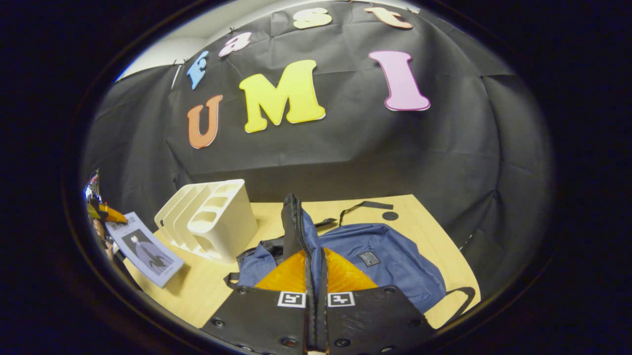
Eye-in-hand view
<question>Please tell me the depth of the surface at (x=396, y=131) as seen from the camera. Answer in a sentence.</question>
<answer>The camera is 45.7cm from the surface at (x=396, y=131).</answer>
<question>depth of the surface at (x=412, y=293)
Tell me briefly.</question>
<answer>Roughly 17.7cm from the viewpoint.</answer>
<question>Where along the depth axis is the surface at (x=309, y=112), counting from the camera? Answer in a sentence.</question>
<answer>I'd estimate 51.6cm.</answer>
